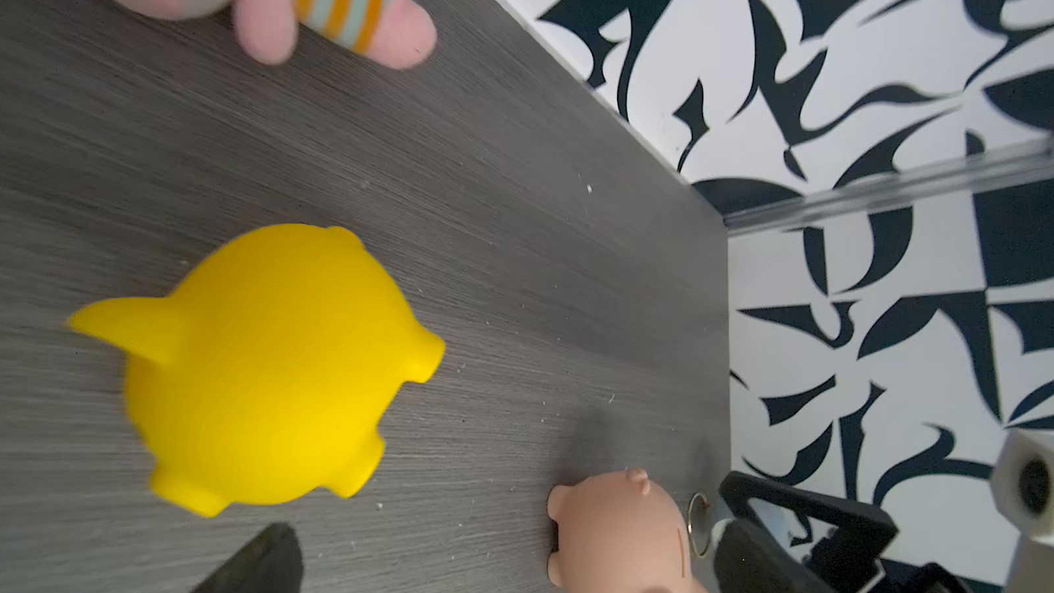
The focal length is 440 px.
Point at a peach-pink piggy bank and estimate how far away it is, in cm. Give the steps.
Position in the image: (621, 572)
Edge pixels: (556, 585), (687, 537)
Span in pixels = √((687 - 556)² + (585 - 537)²) = 140 px
True span ≈ 10.9 cm
Distance from the camera = focal length · true span / span in pixels = 440 · 10.9 / 140 = 34.3 cm
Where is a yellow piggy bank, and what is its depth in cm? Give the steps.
Position in the image: (276, 354)
Edge pixels: (218, 250), (326, 487)
Span in pixels = √((326 - 218)² + (487 - 250)²) = 260 px
True span ≈ 9.0 cm
Distance from the camera = focal length · true span / span in pixels = 440 · 9.0 / 260 = 15.2 cm
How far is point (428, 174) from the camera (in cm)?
33.3
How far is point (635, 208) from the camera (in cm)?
55.6
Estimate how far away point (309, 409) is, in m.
0.153
